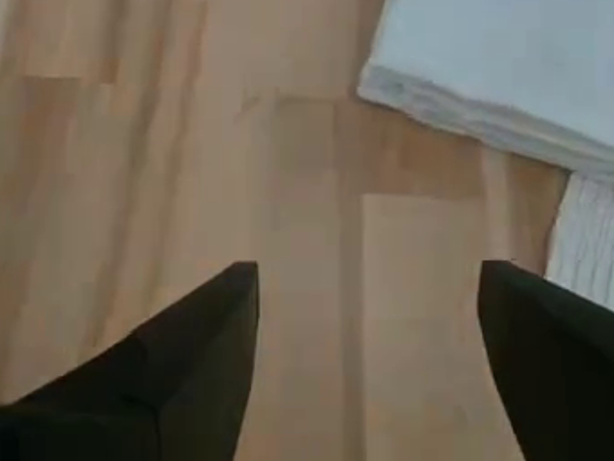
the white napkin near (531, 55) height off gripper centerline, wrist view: 27 mm up
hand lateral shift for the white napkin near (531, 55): 64 mm to the right
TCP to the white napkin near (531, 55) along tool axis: 107 mm
